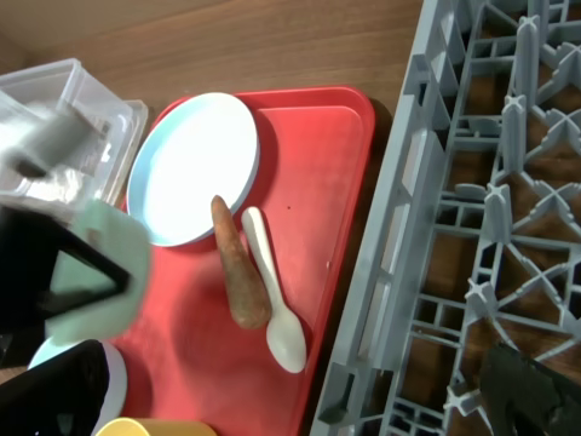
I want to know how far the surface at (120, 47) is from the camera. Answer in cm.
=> ~65.9 cm
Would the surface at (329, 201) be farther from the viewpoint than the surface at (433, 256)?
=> yep
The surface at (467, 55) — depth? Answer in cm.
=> ~31.5 cm
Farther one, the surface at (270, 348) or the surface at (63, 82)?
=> the surface at (63, 82)
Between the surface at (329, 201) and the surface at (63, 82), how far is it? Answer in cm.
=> ~42.2 cm
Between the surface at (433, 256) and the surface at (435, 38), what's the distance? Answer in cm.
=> ~15.0 cm
